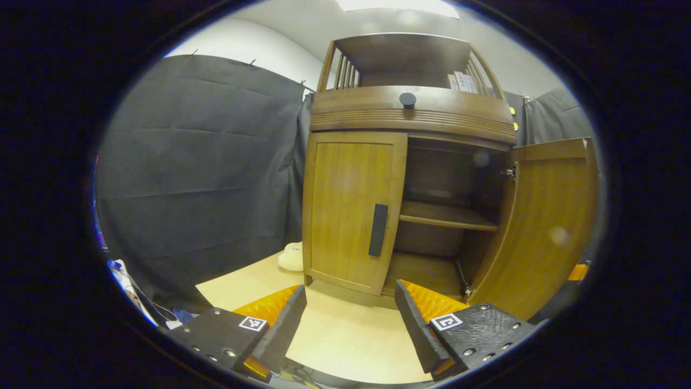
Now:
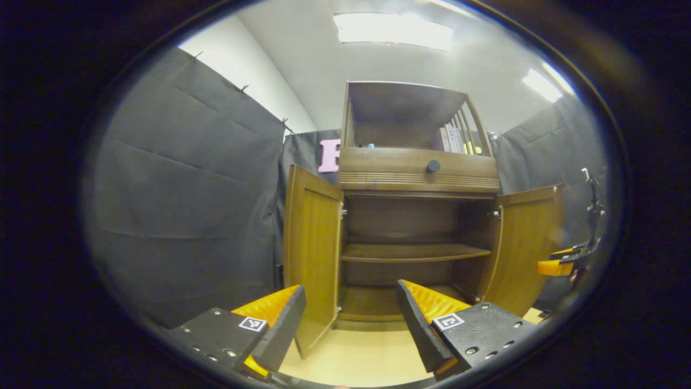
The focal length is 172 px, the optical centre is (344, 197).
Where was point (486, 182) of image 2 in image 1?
moved
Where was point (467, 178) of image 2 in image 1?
moved
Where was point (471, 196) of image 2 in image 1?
moved
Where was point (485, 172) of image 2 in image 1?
moved
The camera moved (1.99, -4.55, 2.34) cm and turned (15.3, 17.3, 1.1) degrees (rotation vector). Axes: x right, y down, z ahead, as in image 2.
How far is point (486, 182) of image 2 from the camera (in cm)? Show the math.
Match in image 1: it moved, so can't triangulate
Depth by eye ≈ 29.4 cm
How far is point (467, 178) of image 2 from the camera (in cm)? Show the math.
Match in image 1: it moved, so can't triangulate
Depth by eye ≈ 30.6 cm
